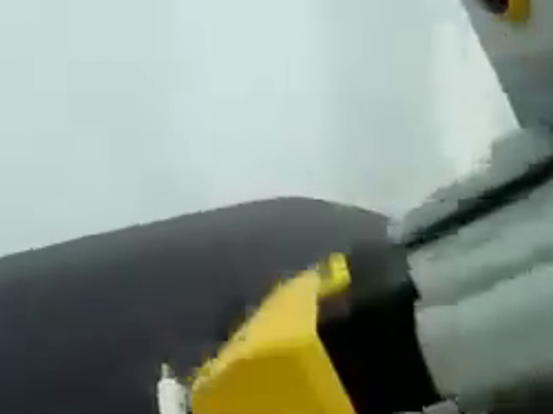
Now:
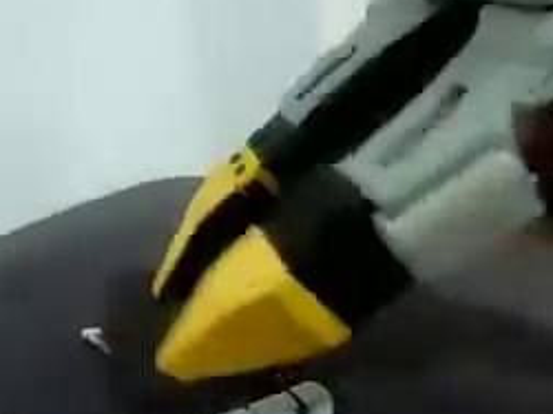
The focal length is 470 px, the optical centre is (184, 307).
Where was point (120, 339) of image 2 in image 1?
hidden
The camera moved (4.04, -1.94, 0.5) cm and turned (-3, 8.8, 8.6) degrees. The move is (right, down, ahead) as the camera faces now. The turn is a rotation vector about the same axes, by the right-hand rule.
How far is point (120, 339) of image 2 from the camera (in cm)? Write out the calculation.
Same point in image 1: hidden, so can't triangulate
Depth ≈ 21.4 cm
